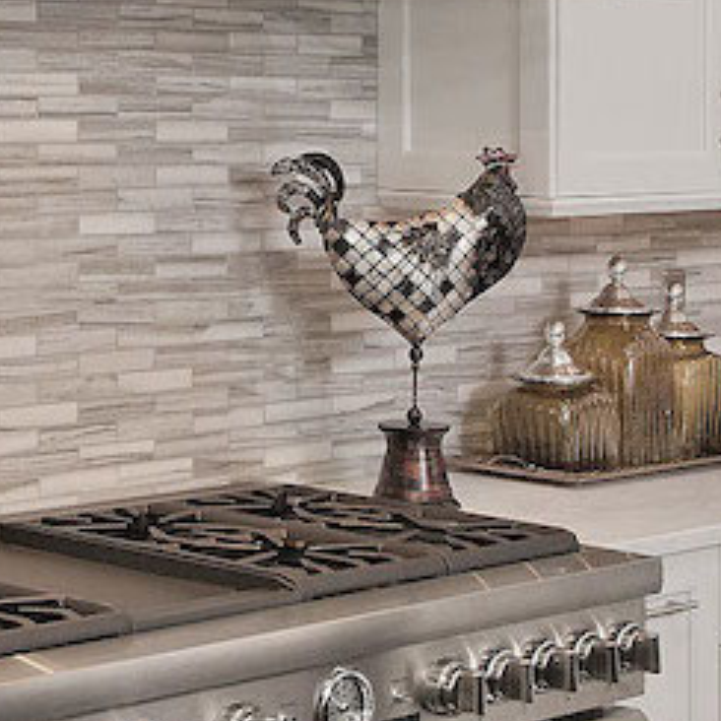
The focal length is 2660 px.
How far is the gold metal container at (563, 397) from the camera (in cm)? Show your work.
Edge pixels: (556, 319), (556, 472)
Actual size ≈ 25.1 cm
Size in pixels = 472 - 319 = 153 px
Depth = focal length × actual size / size in pixels = 2660 × 25.1 / 153 = 436.4 cm
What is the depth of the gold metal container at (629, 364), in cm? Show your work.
Edge pixels: (597, 289), (667, 463)
Actual size ≈ 31.5 cm
Size in pixels = √((667 - 597)² + (463 - 289)²) = 188 px
Depth = focal length × actual size / size in pixels = 2660 × 31.5 / 188 = 445.7 cm
